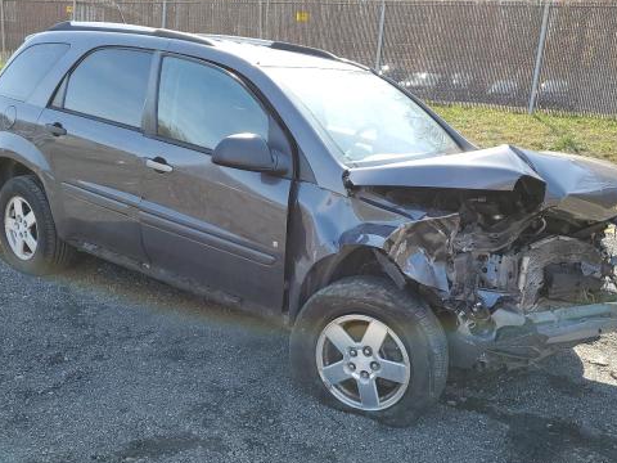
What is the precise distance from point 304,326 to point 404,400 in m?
0.61

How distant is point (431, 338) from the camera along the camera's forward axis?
3140 mm

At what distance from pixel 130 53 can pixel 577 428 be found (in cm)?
343

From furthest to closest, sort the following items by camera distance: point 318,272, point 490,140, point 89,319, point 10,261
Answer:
point 490,140, point 10,261, point 89,319, point 318,272

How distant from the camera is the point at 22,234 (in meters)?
5.09

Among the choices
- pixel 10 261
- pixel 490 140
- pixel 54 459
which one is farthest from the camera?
pixel 490 140

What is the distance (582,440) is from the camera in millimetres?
3305

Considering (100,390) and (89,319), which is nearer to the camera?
(100,390)

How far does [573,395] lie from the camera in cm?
373

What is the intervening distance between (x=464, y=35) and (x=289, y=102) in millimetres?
10993

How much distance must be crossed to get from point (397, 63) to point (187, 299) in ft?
35.5

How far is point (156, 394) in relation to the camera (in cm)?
355

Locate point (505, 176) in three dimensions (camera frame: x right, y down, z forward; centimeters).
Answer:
(88, -24, 304)

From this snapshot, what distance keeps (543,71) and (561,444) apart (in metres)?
11.1

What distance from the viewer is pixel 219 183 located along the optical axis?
376 centimetres

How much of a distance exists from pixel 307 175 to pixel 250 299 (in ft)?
2.62

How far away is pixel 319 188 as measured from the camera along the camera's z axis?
11.3 feet

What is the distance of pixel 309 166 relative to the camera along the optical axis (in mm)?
3495

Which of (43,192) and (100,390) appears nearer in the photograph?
(100,390)

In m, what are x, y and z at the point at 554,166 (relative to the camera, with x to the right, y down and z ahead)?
(1.22, -0.32, 3.37)

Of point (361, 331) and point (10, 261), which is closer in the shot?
point (361, 331)

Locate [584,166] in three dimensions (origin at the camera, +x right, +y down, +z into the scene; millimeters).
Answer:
(1435, -338, 3544)

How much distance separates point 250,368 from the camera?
388cm
